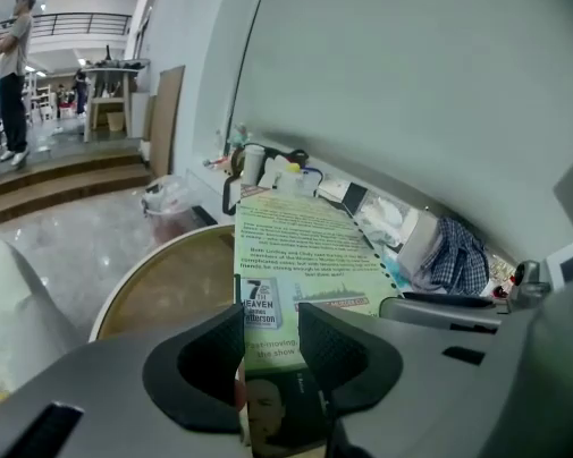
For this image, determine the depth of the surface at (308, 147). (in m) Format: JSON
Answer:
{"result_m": 0.719}
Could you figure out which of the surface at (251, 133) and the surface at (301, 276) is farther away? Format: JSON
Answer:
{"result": "surface at (251, 133)"}
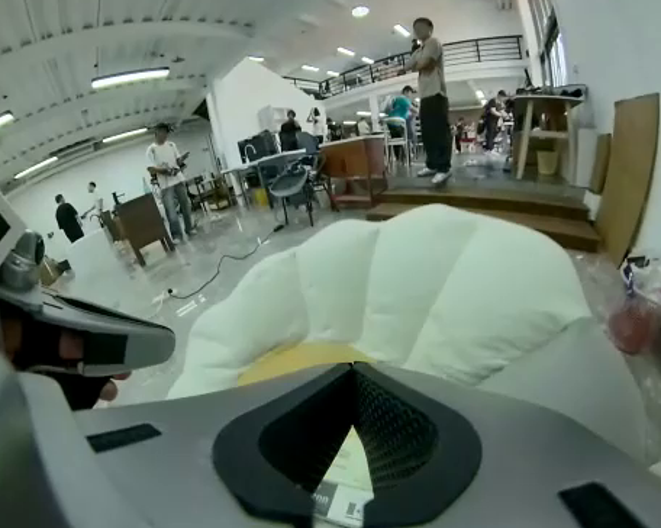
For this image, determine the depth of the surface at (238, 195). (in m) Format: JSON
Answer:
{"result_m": 4.279}
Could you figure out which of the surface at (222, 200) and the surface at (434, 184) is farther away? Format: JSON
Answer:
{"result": "surface at (222, 200)"}
